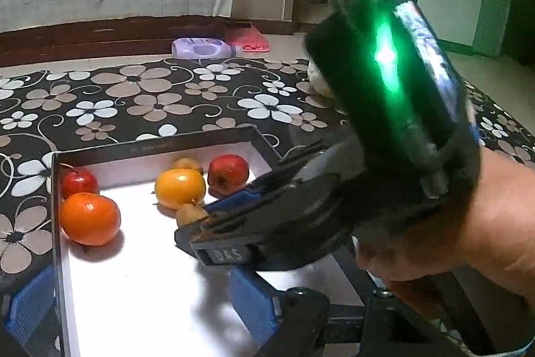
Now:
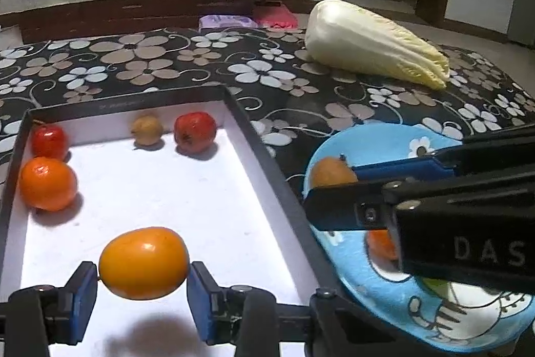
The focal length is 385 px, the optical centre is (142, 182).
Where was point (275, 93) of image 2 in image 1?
[287, 128]
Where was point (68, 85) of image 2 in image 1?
[78, 121]
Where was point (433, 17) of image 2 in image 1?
hidden
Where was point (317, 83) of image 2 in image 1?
[324, 117]
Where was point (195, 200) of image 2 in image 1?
hidden
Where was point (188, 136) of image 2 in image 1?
[224, 179]
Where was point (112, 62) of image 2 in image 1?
[119, 96]
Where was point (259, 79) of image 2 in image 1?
[270, 114]
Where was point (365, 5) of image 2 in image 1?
hidden
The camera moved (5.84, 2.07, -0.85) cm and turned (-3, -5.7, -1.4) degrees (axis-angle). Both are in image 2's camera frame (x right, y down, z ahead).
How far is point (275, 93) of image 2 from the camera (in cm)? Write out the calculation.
Match in image 1: (287, 128)
Lens distortion: too large to triangulate
Depth by eye ≈ 38.1 cm
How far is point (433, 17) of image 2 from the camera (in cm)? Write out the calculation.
Match in image 1: hidden, so can't triangulate
Depth by eye ≈ 192.8 cm
